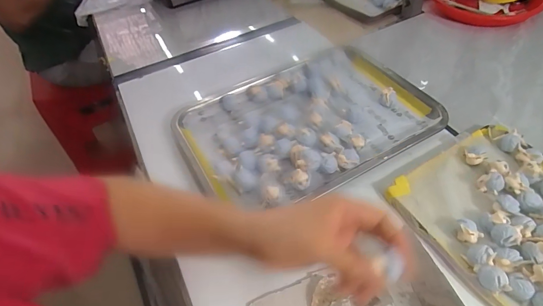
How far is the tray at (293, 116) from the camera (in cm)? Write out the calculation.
Opposite edges: (198, 185), (426, 93)
Real size ≈ 36.5 cm
Apparent size = √((426 − 198)² + (185 − 93)²) = 246 px
Focal length ≈ 330 px
Depth = focal length × real size / apparent size = 330 × 36.5 / 246 = 49.0 cm
